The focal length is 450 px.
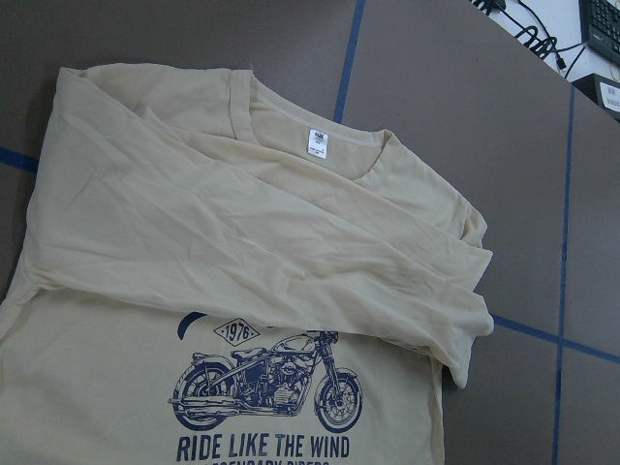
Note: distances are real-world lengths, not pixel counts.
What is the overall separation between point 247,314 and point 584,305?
1.692 ft

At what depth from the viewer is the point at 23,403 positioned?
28.1 centimetres

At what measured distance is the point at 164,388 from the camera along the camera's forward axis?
0.327m

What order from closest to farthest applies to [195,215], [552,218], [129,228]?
[129,228] < [195,215] < [552,218]

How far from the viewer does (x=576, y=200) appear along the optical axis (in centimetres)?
66.4

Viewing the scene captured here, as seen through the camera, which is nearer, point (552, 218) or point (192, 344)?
point (192, 344)

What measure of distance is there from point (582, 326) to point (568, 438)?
5.91 inches

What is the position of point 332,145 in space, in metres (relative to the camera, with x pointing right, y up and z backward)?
(0.022, 0.087, -0.440)

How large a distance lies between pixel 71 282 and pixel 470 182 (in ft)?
1.434

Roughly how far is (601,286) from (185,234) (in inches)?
24.41

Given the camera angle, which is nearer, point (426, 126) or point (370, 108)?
point (370, 108)

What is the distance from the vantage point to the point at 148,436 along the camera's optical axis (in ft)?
1.039

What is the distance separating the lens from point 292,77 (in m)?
0.428

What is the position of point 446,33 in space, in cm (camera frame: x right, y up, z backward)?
(16.8, 25.0, -55.9)

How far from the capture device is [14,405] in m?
0.278

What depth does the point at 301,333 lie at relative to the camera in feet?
1.294

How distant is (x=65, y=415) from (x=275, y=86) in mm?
310

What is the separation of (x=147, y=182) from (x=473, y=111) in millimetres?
413

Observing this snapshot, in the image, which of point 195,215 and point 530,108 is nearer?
point 195,215

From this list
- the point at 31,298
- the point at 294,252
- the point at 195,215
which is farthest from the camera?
the point at 294,252

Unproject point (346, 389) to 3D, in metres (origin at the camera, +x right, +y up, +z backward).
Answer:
(0.032, -0.140, -0.409)

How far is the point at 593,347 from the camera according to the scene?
631 mm

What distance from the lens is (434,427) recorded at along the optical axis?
0.453 meters
